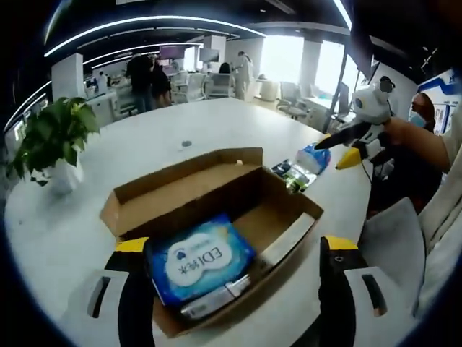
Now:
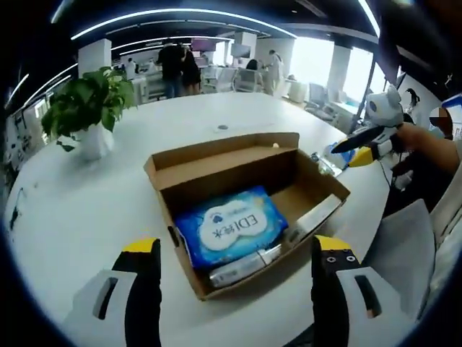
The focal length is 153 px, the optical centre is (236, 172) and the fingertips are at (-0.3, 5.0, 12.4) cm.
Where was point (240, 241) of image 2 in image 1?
[205, 276]
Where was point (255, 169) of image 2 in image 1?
[217, 195]
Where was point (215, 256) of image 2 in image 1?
[184, 293]
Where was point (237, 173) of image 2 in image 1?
[198, 204]
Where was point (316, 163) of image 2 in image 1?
[284, 181]
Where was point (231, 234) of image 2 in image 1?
[196, 270]
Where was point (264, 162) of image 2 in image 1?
[227, 186]
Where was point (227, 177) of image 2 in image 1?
[189, 209]
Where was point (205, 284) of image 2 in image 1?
[176, 320]
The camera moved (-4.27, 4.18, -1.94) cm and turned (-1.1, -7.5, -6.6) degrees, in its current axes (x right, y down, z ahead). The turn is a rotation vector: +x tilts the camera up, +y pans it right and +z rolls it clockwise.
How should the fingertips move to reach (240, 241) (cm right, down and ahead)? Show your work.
In image 1: (205, 276)
Lens distortion: too large to triangulate
Depth: about 21.1 cm
Right of the camera: about 0.5 cm
Down from the camera: about 10.3 cm
From the fingertips = (right, down, depth) - fingertips = (0.5, 10.3, 21.1) - (-0.3, 5.0, 12.4) = (0.8, 5.3, 8.7) cm
Between the fingers? no
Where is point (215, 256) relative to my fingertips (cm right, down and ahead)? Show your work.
In image 1: (184, 293)
Lens distortion: too large to triangulate
Depth: about 18.9 cm
Right of the camera: about -3.0 cm
Down from the camera: about 11.8 cm
From the fingertips = (right, down, depth) - fingertips = (-3.0, 11.8, 18.9) - (-0.3, 5.0, 12.4) = (-2.7, 6.8, 6.5) cm
Between the fingers? no
